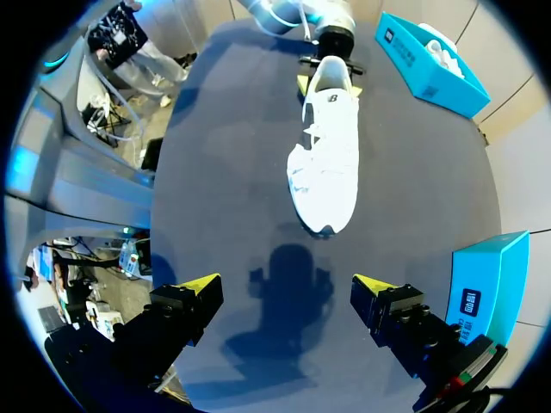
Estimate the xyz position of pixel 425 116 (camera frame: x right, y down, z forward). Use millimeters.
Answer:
(358, -247, 318)

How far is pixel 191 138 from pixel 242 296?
0.331 metres

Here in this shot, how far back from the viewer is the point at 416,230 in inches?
11.02

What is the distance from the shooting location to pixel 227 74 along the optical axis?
1.167 feet

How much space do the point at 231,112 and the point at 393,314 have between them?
1.344ft

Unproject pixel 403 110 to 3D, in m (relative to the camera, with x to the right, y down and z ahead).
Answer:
(0.279, -0.244, 0.321)

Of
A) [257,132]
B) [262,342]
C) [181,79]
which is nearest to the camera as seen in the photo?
[262,342]

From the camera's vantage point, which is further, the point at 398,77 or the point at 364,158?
the point at 398,77

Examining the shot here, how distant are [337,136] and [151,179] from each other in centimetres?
77.6

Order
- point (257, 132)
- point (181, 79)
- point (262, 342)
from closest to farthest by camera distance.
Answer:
point (262, 342)
point (257, 132)
point (181, 79)

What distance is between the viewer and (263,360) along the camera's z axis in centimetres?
25.3

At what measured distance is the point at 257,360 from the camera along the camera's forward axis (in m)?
0.253

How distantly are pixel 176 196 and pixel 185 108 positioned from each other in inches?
9.06

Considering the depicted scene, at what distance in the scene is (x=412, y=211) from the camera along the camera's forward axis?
0.286 m

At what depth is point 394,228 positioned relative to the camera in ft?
0.929

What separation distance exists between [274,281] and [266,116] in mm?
308

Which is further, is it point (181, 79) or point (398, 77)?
point (181, 79)

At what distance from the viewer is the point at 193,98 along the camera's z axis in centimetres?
34.8

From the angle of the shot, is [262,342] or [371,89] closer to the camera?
[262,342]

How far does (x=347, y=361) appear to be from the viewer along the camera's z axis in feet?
0.805

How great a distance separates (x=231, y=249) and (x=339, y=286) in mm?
190

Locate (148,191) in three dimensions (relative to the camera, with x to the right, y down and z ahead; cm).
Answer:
(-56.5, -8.2, 57.6)

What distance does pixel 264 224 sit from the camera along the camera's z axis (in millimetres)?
293
